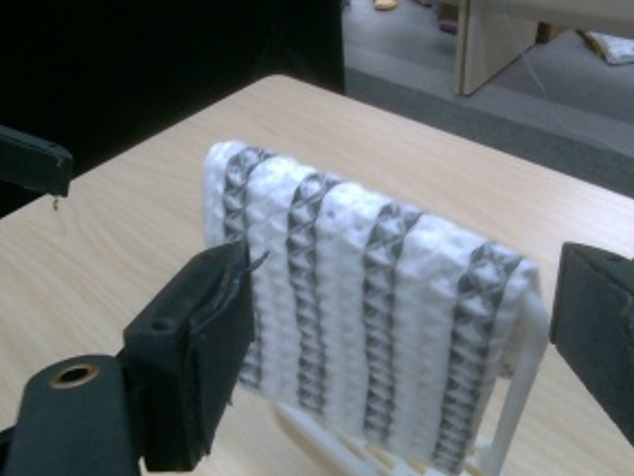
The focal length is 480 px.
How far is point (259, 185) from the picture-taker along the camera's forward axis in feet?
0.614

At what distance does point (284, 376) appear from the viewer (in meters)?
0.239

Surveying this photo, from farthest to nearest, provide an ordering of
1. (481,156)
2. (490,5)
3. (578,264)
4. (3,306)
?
1. (490,5)
2. (481,156)
3. (3,306)
4. (578,264)

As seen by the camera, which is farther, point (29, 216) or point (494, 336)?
point (29, 216)

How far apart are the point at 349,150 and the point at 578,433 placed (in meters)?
0.357

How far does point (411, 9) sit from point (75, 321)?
2406mm

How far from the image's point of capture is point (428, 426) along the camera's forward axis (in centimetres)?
20.0

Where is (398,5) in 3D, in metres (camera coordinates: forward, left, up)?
(2.438, -0.424, 1.206)

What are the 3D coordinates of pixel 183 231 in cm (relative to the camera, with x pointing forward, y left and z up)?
(47.1, 12.7, 0.6)

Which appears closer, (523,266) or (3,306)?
(523,266)

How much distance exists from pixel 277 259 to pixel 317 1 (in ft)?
4.395

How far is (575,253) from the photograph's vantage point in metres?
0.089

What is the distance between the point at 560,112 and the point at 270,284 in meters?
1.691

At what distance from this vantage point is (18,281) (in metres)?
0.453

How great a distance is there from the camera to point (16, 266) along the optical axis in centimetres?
46.7

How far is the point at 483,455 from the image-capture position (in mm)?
270

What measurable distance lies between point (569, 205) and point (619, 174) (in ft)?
3.716

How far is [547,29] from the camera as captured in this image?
1.914 meters

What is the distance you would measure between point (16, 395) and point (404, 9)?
2471mm

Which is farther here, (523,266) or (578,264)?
(523,266)

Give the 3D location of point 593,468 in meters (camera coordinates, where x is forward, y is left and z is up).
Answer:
(0.268, -0.164, -0.137)

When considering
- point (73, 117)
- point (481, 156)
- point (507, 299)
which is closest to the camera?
point (507, 299)

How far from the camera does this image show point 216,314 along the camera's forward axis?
7.7cm
